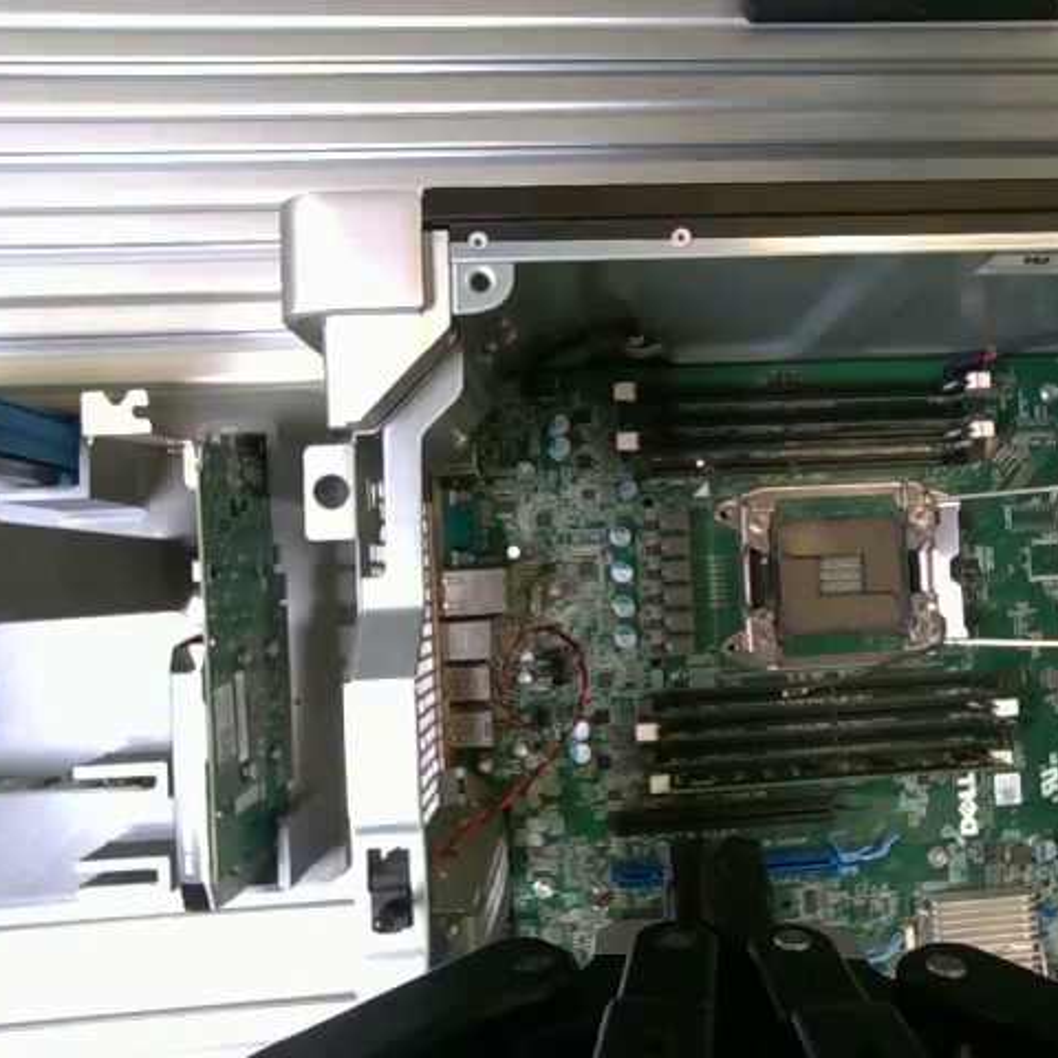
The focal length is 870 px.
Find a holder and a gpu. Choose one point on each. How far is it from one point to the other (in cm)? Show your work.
Holder: at (49, 862), depth ≈ 35.3 cm
Gpu: at (236, 664), depth ≈ 30.2 cm
Difference in the image plane ≈ 13.6 cm
Depth difference = 35.3 - 30.2 = 5.1 cm
Straight-line distance = √(difference in the image plane² + depth difference²) = √(13.6² + 5.1²) = 14.5 cm
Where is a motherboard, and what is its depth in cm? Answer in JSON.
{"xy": [821, 664], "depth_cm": 36.1}
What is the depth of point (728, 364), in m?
0.366
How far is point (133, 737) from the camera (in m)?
0.358
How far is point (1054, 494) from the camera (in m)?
0.373
